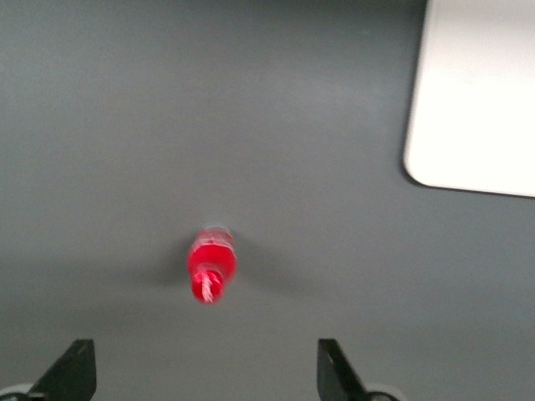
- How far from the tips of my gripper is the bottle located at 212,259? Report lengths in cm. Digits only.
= 23.6
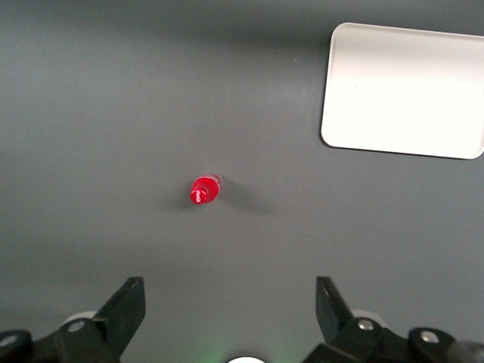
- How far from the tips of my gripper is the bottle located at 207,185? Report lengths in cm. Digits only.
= 39.4
